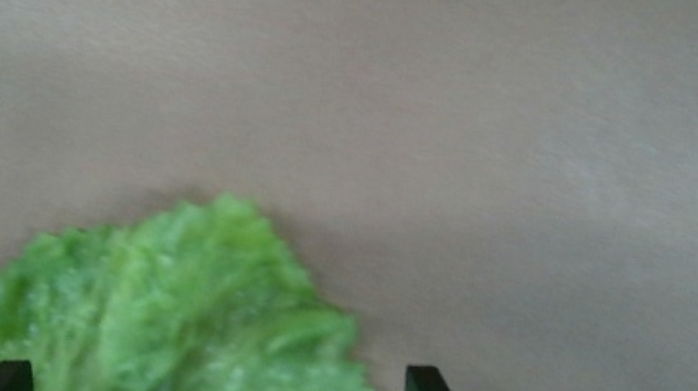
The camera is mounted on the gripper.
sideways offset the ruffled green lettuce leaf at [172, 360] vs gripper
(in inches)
left by 0.6in
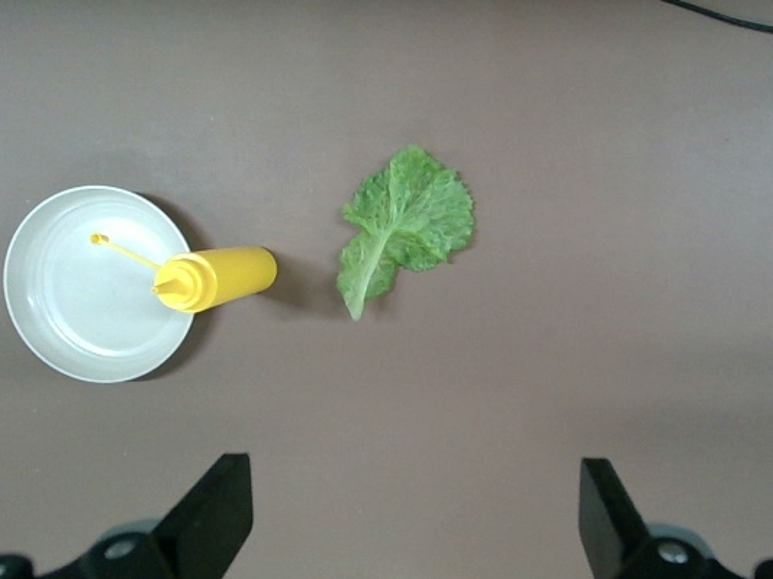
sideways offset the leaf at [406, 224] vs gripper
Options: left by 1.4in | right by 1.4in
left by 1.4in
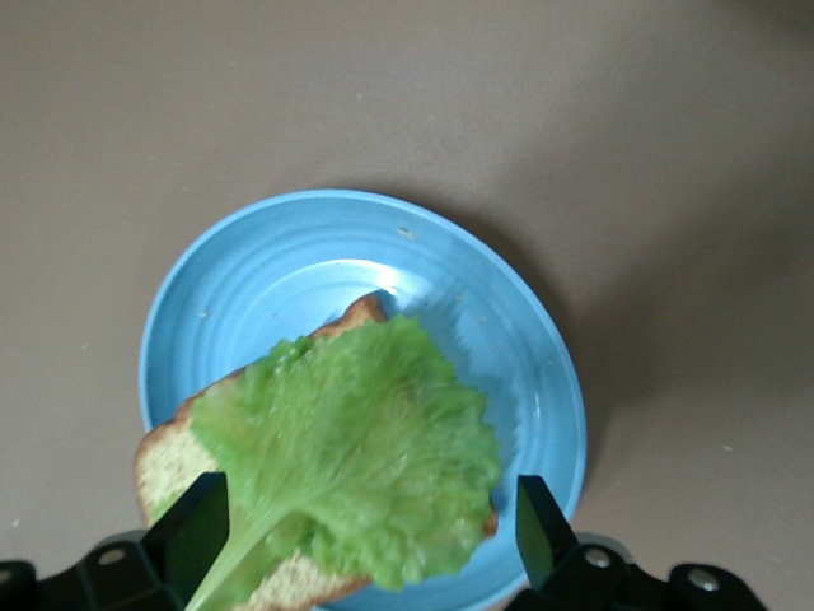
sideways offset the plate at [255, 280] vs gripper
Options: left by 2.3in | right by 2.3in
left by 2.3in
